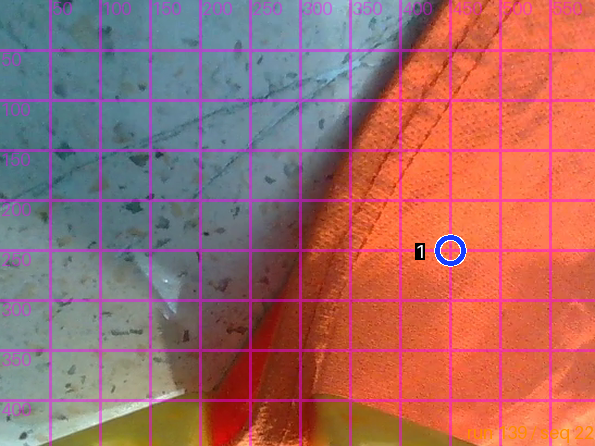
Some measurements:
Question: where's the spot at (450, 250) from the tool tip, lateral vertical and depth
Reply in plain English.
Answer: I'd say 4.8 centimeters to the right, 2.7 centimeters up and 2.9 centimeters forward.

